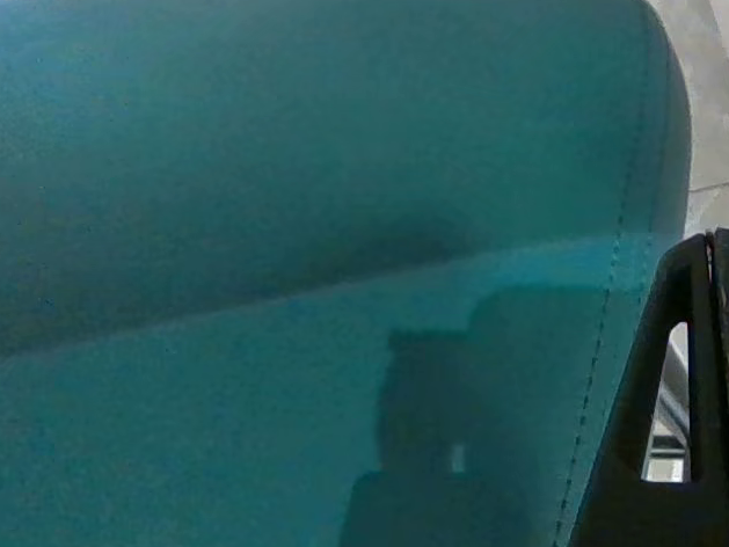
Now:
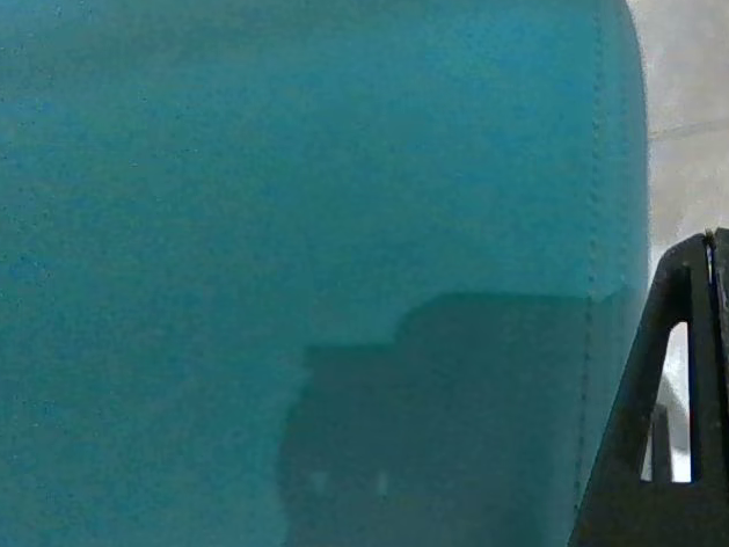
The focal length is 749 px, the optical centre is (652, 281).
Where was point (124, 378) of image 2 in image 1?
out of view
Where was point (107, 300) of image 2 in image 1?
out of view
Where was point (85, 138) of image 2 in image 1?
out of view
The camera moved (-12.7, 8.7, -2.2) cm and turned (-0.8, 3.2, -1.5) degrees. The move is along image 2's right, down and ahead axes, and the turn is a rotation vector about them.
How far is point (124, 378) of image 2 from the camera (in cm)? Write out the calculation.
In image 1: out of view, so can't triangulate
Estimated depth ≈ 20.2 cm
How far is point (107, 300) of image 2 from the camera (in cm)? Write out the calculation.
In image 1: out of view, so can't triangulate
Estimated depth ≈ 21.3 cm
